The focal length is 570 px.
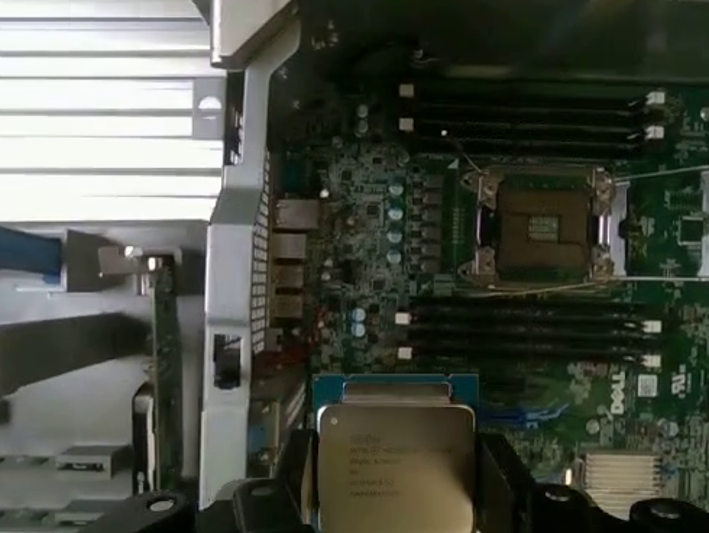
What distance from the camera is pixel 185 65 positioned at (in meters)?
0.384

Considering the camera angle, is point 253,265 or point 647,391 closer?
point 253,265

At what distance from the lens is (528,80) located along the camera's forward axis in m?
0.358

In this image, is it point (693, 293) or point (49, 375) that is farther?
point (693, 293)

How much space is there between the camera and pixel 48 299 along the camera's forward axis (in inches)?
14.66

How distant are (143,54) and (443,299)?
25.8cm

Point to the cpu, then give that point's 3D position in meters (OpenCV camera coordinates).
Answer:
(397, 472), at (0.010, 0.050, 0.135)

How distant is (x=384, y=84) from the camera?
0.358 meters

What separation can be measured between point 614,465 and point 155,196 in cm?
33.9

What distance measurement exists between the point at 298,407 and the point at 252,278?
12.9cm

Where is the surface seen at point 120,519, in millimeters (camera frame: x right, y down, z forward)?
(-38, 41, 89)

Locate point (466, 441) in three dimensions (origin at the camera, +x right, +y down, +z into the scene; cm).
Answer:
(2.7, 4.2, 13.6)

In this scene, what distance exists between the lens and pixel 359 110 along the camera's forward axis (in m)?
0.354

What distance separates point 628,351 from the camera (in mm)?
347

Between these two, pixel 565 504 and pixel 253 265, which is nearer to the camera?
pixel 565 504

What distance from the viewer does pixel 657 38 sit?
0.291 meters

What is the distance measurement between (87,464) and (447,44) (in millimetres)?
329

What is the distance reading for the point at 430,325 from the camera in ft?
1.150
